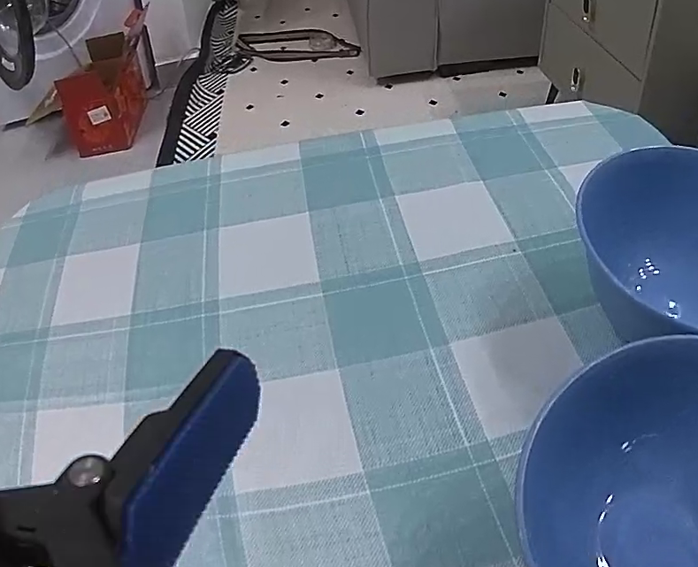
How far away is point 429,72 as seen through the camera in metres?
1.466

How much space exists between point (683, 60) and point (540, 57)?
18.85 inches

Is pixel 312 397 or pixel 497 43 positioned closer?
pixel 312 397

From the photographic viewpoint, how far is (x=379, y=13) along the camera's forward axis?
4.139 ft

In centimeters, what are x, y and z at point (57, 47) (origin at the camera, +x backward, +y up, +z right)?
(-135.8, 63.6, -92.2)

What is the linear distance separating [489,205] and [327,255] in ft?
0.455

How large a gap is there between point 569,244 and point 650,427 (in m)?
0.192

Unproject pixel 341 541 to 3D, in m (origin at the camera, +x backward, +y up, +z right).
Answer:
(-0.275, -0.141, -0.011)

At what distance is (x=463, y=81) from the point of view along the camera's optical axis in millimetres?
1412

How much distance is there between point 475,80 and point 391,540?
1.384m

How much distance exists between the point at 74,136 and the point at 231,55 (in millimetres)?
611

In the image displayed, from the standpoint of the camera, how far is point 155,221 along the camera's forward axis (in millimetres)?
460

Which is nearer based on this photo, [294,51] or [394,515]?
[394,515]

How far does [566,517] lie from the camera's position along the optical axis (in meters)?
0.223

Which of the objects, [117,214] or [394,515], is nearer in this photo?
[394,515]

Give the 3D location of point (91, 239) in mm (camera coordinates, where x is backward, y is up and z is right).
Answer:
(-455, 30, -237)

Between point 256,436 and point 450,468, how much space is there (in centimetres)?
11.6

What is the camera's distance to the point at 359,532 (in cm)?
27.8

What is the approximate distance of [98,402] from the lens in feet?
1.140

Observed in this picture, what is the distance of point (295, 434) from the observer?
32.2cm

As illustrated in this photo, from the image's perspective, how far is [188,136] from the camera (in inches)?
53.37

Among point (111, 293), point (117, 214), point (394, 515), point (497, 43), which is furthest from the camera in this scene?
point (497, 43)

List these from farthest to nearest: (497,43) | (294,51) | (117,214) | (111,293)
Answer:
(294,51) > (497,43) > (117,214) > (111,293)
